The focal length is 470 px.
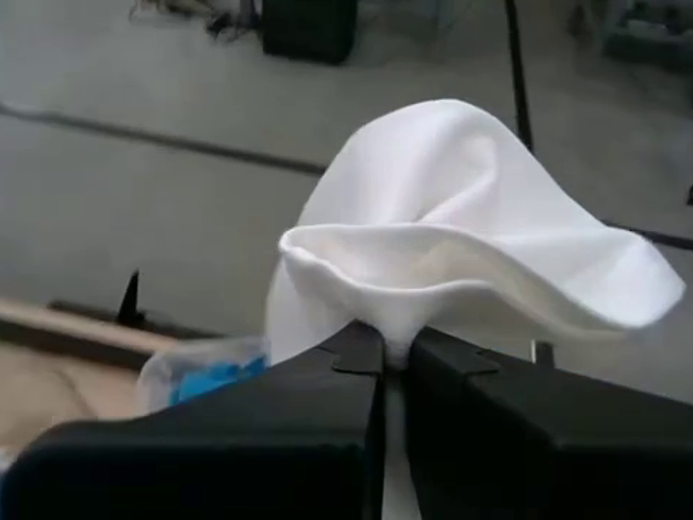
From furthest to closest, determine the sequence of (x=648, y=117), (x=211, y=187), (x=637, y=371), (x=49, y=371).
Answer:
(x=648, y=117) > (x=211, y=187) > (x=637, y=371) > (x=49, y=371)

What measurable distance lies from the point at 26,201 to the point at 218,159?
728 millimetres

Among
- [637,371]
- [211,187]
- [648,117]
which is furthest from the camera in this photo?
[648,117]

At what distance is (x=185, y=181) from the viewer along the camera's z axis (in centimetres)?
187.1

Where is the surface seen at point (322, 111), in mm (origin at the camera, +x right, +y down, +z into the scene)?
(-115, -713, 2259)

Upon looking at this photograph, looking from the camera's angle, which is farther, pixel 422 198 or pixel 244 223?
pixel 244 223

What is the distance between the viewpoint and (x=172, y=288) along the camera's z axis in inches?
60.28

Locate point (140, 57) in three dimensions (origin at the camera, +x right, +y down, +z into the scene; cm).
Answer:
(-106.7, -105.1, 240.8)

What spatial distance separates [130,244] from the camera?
5.364 ft

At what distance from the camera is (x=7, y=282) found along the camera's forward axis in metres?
1.49

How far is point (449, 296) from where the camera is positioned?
100mm

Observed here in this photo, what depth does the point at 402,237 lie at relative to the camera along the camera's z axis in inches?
4.11

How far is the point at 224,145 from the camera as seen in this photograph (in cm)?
203.2

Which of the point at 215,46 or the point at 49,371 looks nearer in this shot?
the point at 49,371

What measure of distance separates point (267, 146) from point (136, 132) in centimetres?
58.0

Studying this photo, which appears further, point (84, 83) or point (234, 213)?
point (84, 83)

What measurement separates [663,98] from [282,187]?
7.476ft

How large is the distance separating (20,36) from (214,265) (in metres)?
1.91

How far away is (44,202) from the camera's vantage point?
5.668 ft

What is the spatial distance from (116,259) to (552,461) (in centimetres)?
174.6

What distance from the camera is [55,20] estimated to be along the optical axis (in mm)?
2558

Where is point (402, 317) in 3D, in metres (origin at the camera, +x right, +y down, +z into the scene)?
(0.011, 0.011, 0.095)

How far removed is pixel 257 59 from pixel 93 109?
87.0 cm
